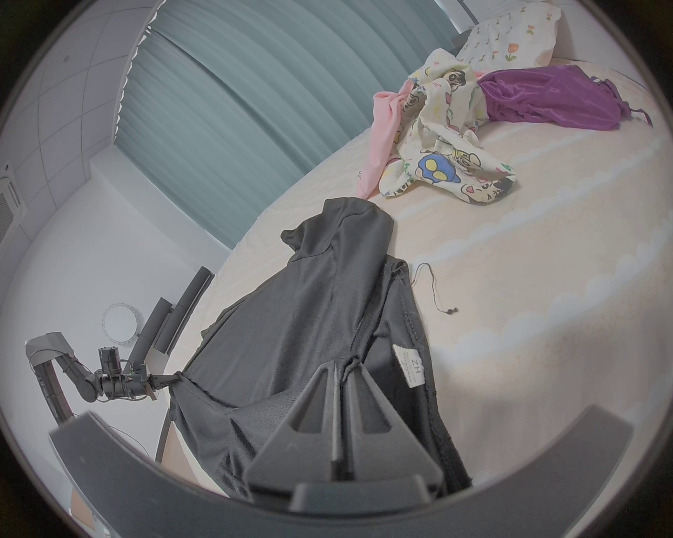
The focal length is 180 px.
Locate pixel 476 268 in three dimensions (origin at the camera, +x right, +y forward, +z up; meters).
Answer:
(0.098, 0.107, 0.001)

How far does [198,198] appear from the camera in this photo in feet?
5.78

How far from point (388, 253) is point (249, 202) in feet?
6.61

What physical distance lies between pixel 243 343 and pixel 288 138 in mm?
1594

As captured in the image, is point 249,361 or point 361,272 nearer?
point 361,272

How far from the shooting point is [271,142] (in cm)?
129.7

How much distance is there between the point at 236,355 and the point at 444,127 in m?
0.38

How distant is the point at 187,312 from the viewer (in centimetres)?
174.6

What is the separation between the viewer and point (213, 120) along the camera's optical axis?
3.684ft

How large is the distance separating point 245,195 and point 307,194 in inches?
58.50

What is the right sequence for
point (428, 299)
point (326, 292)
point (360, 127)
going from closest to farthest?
point (428, 299), point (326, 292), point (360, 127)

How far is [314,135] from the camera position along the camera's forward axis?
1240 mm

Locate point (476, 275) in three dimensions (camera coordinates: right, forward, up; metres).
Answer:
(0.096, 0.105, -0.004)

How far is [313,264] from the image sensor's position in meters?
0.24

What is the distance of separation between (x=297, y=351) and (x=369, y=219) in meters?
0.16

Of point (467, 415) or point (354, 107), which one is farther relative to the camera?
point (354, 107)

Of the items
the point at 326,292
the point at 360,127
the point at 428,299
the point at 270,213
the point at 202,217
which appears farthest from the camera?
the point at 202,217

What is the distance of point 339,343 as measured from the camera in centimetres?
13.7

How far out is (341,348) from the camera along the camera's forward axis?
5.24 inches

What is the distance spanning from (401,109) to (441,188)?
0.398ft

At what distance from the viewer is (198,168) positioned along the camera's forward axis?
1474 mm

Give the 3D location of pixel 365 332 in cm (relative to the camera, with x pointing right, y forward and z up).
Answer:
(2.2, 13.1, -4.8)

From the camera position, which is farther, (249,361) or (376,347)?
(249,361)
